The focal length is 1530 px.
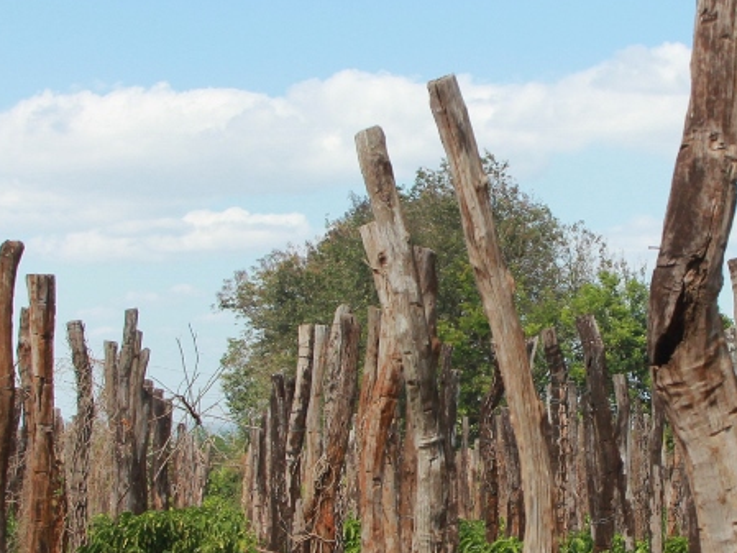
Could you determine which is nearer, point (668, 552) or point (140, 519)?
point (668, 552)

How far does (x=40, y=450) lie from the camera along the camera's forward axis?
1014 centimetres

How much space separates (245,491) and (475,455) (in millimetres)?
3435

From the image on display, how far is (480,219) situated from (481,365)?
84.9ft

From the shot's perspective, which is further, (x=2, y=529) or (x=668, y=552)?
(x=668, y=552)

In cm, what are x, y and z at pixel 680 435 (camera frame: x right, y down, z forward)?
(89, 45, 428)

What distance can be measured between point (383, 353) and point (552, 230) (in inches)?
1141

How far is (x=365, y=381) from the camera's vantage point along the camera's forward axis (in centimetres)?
1114

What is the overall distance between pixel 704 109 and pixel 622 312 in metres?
26.3

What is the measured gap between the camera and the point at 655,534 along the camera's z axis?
15.8 m

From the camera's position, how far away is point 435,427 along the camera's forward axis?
7.55 m

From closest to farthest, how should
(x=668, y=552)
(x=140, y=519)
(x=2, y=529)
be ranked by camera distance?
(x=2, y=529) → (x=668, y=552) → (x=140, y=519)

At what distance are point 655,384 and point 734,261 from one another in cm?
578

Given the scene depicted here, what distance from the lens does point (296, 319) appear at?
38.1 meters

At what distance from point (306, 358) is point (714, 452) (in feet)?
38.6

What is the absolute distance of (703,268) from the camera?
13.7 feet

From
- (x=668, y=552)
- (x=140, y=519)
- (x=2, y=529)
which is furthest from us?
(x=140, y=519)

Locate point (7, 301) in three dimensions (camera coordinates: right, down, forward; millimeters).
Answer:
(-2285, 163, 10117)

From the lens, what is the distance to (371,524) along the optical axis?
9.72 m

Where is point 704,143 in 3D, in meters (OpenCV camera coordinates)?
(0.96, -0.38, 4.28)

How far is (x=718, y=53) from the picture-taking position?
4.32m

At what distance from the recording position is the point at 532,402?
5.79 meters
